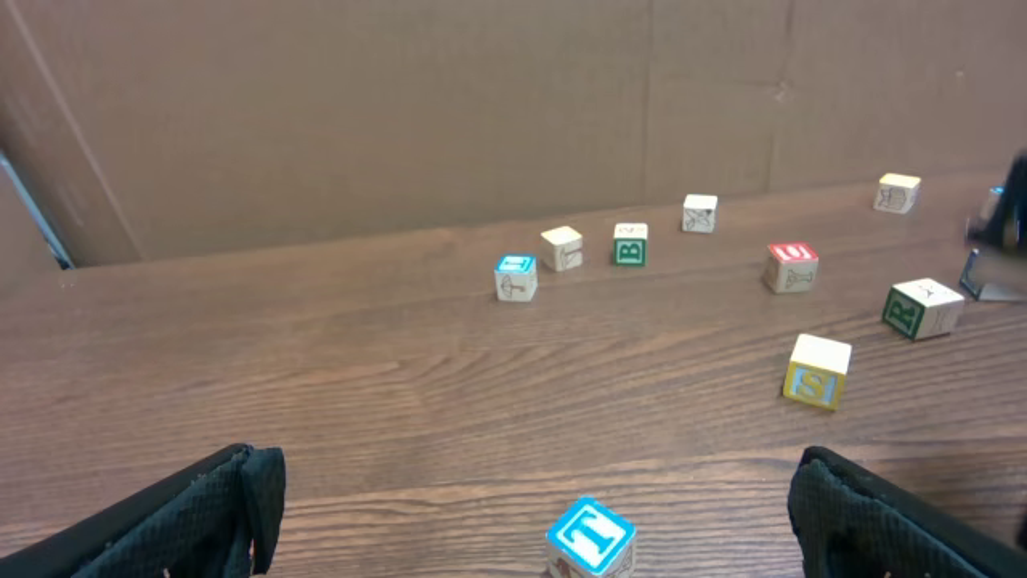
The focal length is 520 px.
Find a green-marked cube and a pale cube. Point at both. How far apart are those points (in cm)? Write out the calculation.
Green-marked cube: pixel (629, 232), depth ≈ 49.4 cm
Pale cube: pixel (515, 270), depth ≈ 45.0 cm
Gap across the image ≈ 11.4 cm
Depth gap = 49.4 − 45.0 = 4.4 cm
Total distance = √(gap across the image² + depth gap²) = √(11.4² + 4.4²) = 12.2 cm
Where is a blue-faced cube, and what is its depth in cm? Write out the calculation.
Position in the image: (589, 537)
Edge pixels: (548, 537), (634, 537)
Size in pixels = 634 − 548 = 86 px
Real size ≈ 3.8 cm
Depth = focal length × real size / size in pixels = 520 × 3.8 / 86 = 23.0 cm
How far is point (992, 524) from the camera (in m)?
0.247
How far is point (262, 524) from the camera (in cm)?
9.2
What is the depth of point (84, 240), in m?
0.694
